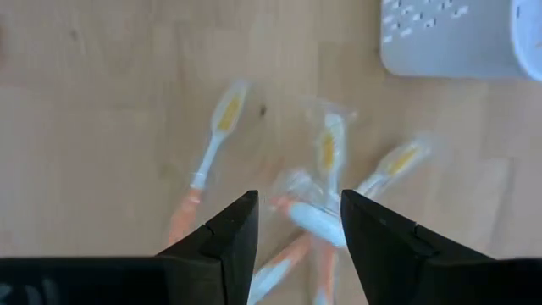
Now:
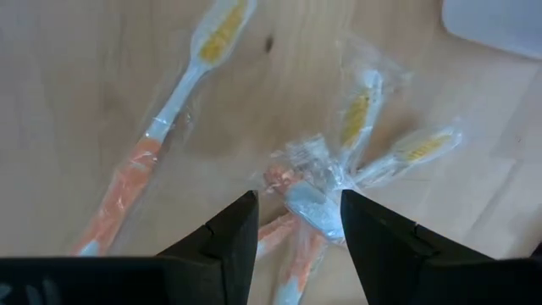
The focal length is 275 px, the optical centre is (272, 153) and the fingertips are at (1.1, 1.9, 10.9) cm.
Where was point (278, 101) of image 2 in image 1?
[277, 147]
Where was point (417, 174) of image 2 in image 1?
[406, 182]
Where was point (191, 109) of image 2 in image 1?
[218, 164]
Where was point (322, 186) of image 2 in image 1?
[318, 205]
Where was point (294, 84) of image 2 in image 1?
[286, 134]
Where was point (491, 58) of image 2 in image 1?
[439, 86]
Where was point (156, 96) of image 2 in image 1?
[194, 158]
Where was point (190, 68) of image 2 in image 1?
[213, 136]
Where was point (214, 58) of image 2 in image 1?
[228, 127]
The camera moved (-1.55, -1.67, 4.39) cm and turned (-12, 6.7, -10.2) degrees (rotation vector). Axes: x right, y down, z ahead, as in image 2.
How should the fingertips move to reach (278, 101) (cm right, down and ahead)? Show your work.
Same point in image 1: (277, 147)
Lens distortion: small
With the camera's turn undone = (277, 147) rotated by (12, -6.7, 10.2) degrees = (251, 86)
Shift in x = 251 - 278 = -27 px
Pixels from centre = 251 - 272 = -21 px
Depth = (focal length * move right - pixels from centre * move ahead) / shift = (275 * (-1.55) - (-21) * 4.39) / (-27) = (-426.25 - (-92.19)) / (-27) = -334.06 / (-27) = 12.4 cm
Right of the camera = (x - centre x) * depth / focal length = (278 - 272) * 12.4 / 275 = 0.3 cm
Down from the camera = (y - centre y) * depth / focal length = (101 - 153) * 12.4 / 275 = -2.3 cm
From the fingertips = (right, down, depth) - fingertips = (0.3, -2.3, 12.4) - (1.1, 1.9, 10.9) = (-0.8, -4.2, 1.5) cm
Is that point where the fingertips would close? no
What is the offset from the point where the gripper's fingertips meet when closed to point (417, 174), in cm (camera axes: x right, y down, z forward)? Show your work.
Same point in image 1: (406, 182)
Lens distortion: small
With the camera's turn undone = (406, 182) rotated by (12, -6.7, 10.2) degrees = (366, 144)
Shift in x = 366 - 417 = -51 px
Pixels from centre = 366 - 272 = 94 px
Depth = (focal length * move right - pixels from centre * move ahead) / shift = (275 * (-1.55) - 94 * 4.39) / (-51) = (-426.25 - 412.66) / (-51) = -838.91 / (-51) = 16.4 cm
Right of the camera = (x - centre x) * depth / focal length = (417 - 272) * 16.4 / 275 = 8.6 cm
Down from the camera = (y - centre y) * depth / focal length = (174 - 153) * 16.4 / 275 = 1.3 cm
From the fingertips = (right, down, depth) - fingertips = (8.6, 1.3, 16.4) - (1.1, 1.9, 10.9) = (7.5, -0.6, 5.5) cm
Is that point where the fingertips would close? no
